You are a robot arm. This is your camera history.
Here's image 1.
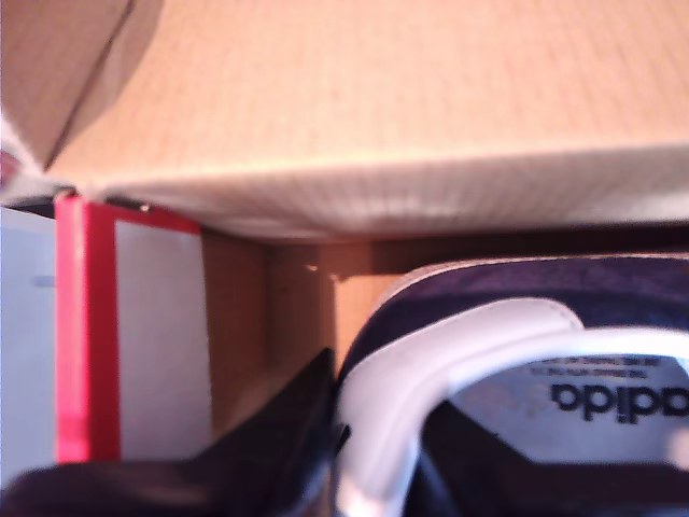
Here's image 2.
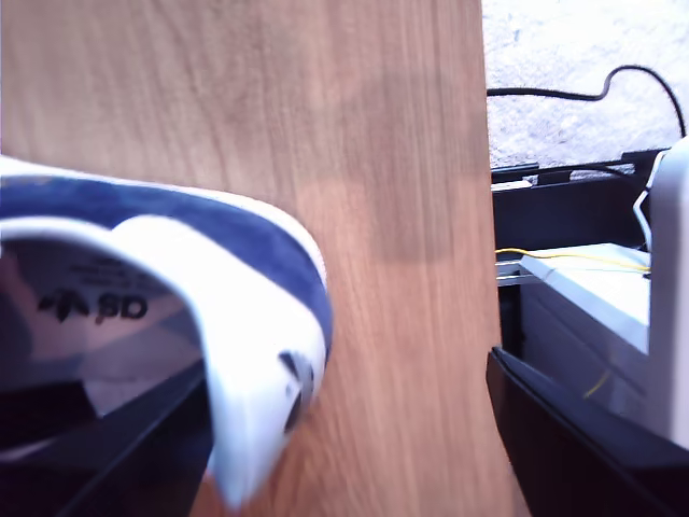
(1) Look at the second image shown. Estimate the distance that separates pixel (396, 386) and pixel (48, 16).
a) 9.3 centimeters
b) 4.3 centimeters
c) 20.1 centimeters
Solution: c
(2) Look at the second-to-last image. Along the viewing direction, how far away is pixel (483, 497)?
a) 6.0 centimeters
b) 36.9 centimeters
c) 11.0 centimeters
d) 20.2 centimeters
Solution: a
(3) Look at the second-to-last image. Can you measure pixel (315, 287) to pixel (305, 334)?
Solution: 1.8 centimeters
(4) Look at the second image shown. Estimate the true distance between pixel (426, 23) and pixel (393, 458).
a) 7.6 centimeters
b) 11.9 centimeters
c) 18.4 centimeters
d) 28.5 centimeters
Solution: c
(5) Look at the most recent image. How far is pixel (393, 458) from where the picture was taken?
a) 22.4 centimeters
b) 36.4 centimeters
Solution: a
